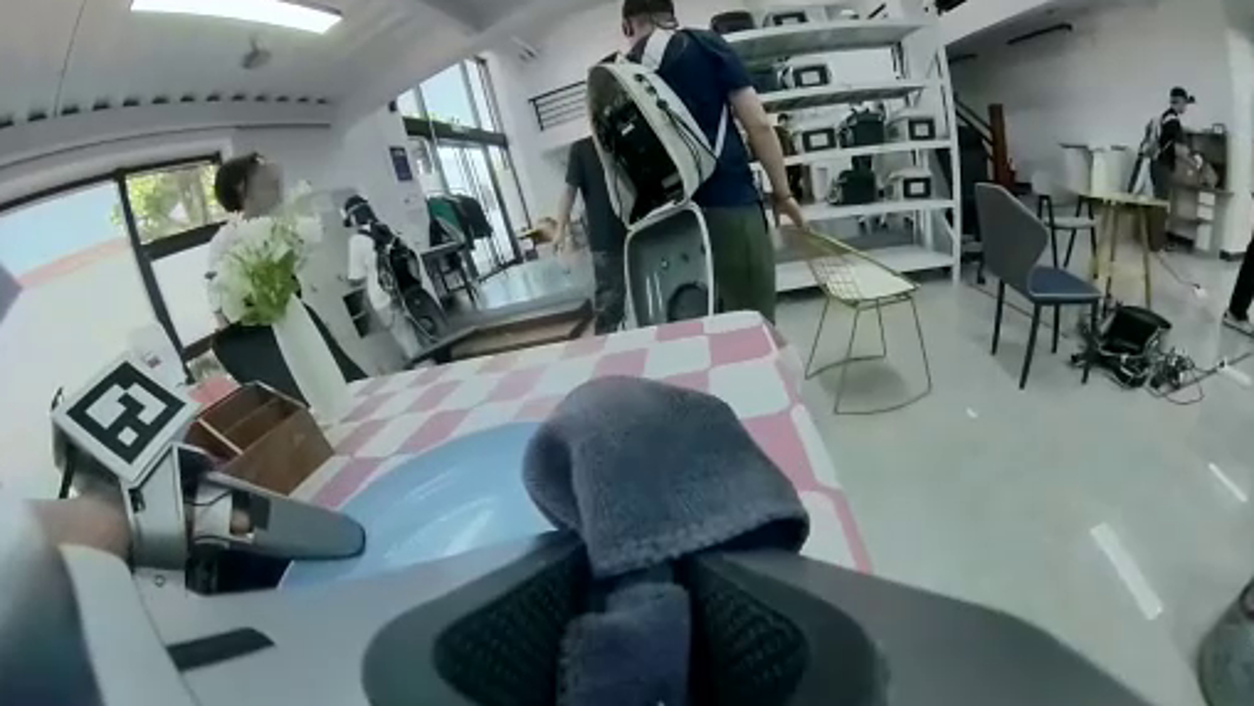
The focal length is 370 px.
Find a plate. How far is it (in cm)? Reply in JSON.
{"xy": [435, 485], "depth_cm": 24.1}
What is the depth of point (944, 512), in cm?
88.2
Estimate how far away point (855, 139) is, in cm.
210.0
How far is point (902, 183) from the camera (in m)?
2.165
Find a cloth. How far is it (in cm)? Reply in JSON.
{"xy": [645, 472], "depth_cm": 9.1}
